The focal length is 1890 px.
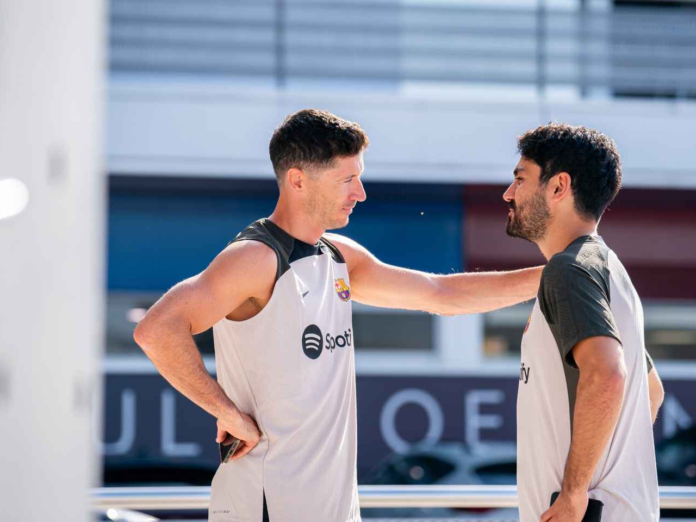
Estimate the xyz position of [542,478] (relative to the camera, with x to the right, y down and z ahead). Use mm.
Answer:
(473, 527, 4576)

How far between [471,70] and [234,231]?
124 inches

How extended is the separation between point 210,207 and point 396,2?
307 cm

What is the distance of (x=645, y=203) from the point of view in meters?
20.0

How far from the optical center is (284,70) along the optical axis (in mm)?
19786

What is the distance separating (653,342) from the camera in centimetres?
2130

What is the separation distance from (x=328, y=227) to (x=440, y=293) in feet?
3.29

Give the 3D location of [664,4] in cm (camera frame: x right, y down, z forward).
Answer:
(362, -294, 2155)

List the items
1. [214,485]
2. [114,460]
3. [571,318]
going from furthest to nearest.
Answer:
[114,460] > [214,485] > [571,318]

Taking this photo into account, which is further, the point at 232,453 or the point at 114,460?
the point at 114,460

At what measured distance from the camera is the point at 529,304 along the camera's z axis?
20.7 metres

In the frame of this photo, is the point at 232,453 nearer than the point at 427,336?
Yes

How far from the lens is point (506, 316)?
21.1 m

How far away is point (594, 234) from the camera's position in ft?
16.4

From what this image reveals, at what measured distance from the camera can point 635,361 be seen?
459cm

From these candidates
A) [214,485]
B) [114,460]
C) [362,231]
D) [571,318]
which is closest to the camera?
[571,318]

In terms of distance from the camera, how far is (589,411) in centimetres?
419

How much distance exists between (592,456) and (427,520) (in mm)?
2183

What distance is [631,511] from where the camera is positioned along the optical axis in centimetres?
440

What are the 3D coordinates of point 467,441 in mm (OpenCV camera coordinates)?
(1256, 1897, 19867)

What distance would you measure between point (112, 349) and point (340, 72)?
384cm

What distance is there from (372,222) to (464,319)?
6.40 feet

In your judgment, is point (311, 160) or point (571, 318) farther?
point (311, 160)
